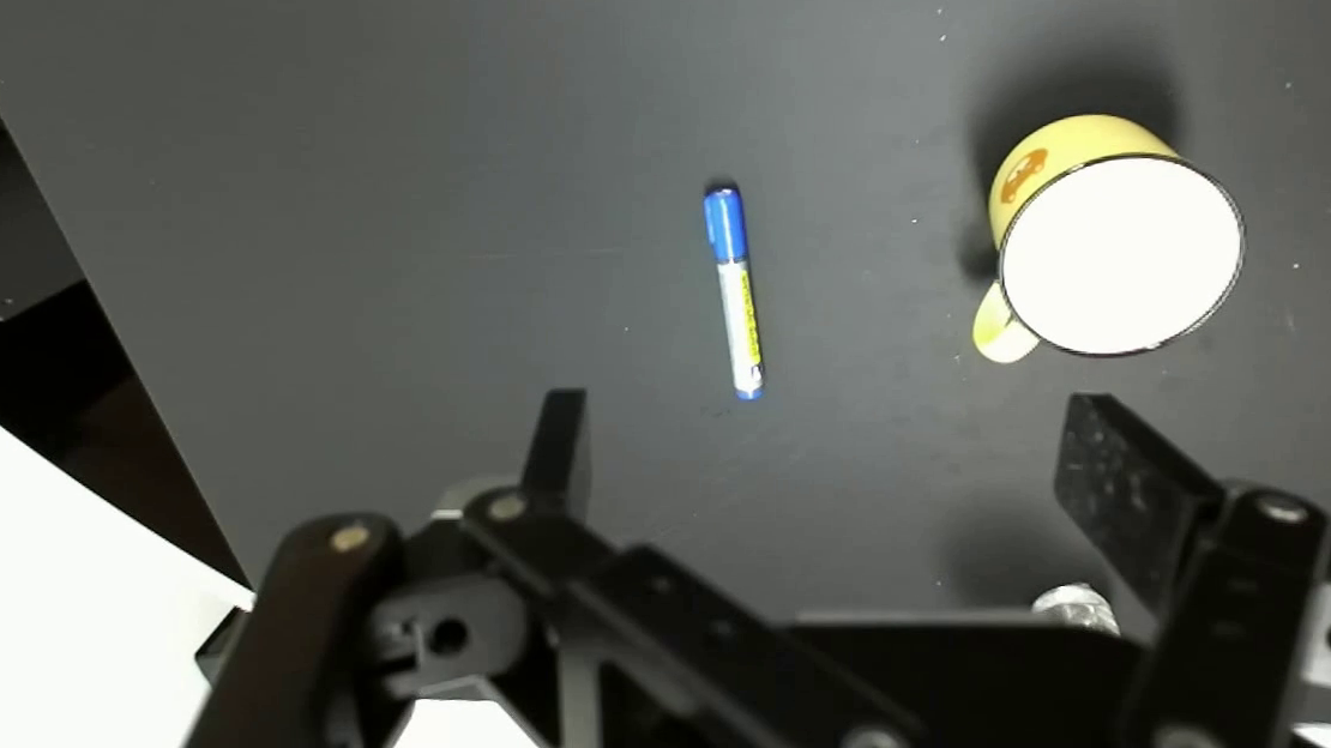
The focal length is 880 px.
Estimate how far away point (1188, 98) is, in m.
0.426
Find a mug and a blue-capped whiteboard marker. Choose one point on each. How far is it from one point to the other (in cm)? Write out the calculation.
Mug: pixel (1116, 224), depth ≈ 37.4 cm
Blue-capped whiteboard marker: pixel (722, 204), depth ≈ 48.1 cm
Offset across the image ≈ 16.2 cm
Depth offset = 48.1 − 37.4 = 10.7 cm
Distance = √(offset across the image² + depth offset²) = √(16.2² + 10.7²) = 19.4 cm
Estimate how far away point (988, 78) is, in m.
0.438
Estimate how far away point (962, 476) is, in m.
0.553
